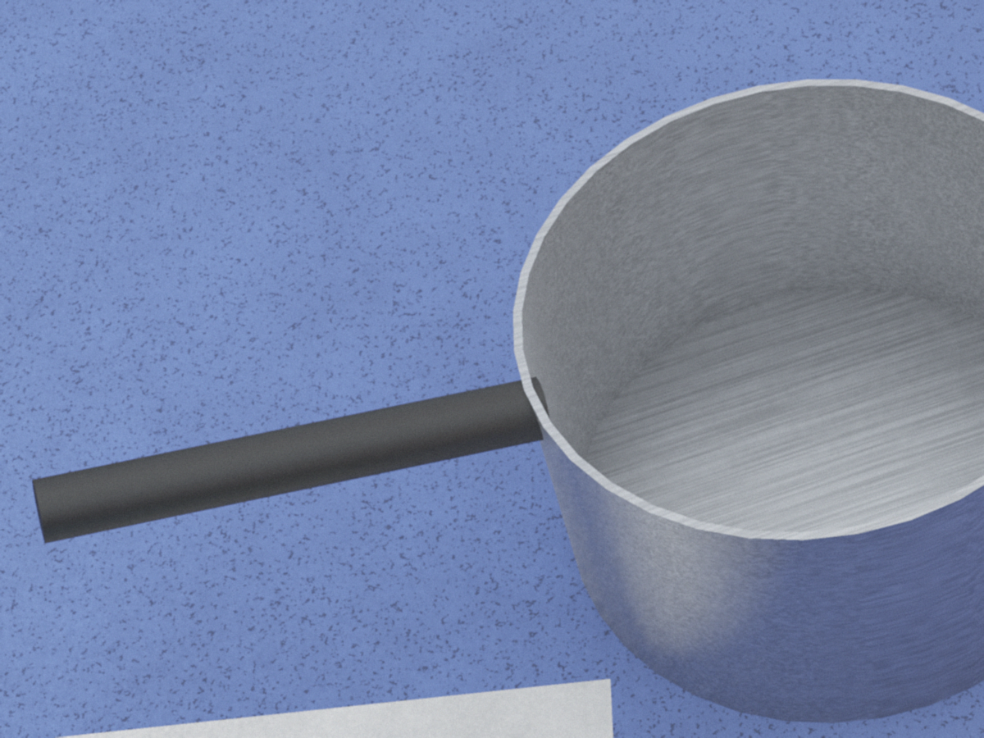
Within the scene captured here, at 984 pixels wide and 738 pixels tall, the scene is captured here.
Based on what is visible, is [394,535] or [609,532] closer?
[609,532]

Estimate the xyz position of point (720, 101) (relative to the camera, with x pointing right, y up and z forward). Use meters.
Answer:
(0.081, 0.095, 1.139)

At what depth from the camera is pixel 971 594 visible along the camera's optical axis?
1.06m

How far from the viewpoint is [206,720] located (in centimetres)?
115.1

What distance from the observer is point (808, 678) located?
108.5cm

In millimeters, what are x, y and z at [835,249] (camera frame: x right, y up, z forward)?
(129, 45, 1202)

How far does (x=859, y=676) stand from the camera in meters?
1.08

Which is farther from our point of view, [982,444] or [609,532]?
[982,444]

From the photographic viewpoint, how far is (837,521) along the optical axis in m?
1.15

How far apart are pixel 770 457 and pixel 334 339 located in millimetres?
186

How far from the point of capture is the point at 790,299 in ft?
4.01

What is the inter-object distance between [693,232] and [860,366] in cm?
8.2

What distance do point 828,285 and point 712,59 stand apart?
0.454ft

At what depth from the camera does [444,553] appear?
46.42 inches

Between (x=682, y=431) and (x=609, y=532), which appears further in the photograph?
(x=682, y=431)

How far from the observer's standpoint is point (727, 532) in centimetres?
102.3

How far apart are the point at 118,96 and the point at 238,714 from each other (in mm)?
323
